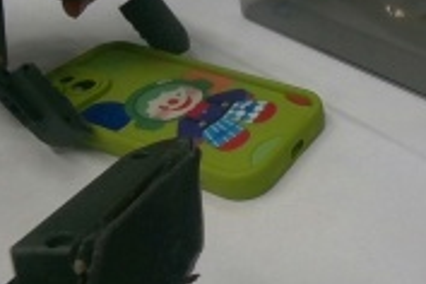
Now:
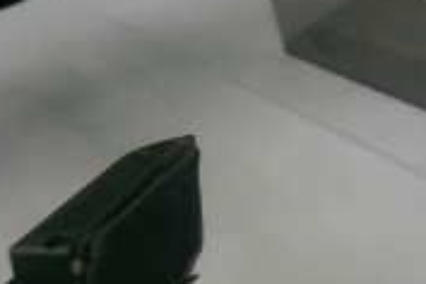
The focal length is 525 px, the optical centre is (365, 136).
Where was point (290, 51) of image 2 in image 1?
[248, 17]
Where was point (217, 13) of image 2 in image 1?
out of view
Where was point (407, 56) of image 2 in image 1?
[364, 22]
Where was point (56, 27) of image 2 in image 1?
out of view
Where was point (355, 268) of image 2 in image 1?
[298, 200]
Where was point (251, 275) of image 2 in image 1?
hidden
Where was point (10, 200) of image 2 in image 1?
out of view
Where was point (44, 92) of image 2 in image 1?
out of view
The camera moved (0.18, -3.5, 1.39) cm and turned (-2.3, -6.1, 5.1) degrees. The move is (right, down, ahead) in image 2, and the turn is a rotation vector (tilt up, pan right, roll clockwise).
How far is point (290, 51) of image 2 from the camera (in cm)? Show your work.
In image 1: (248, 17)
Lens distortion: small
With the camera's turn undone = (248, 17) rotated by (2.3, 6.1, -5.1) degrees = (294, 5)
Disparity in y = 5 - 51 = -46 px
Pixels from centre = 5 - 136 = -131 px
Depth = (focal length · move down - pixels from centre · move ahead) / disparity = (525 · (-3.5) - (-131) · 1.39) / (-46) = (-1837.5 - (-182.09)) / (-46) = -1655.41 / (-46) = 36.0 cm
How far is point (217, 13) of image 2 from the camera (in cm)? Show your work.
In image 1: out of view, so can't triangulate
Depth ≈ 42.9 cm
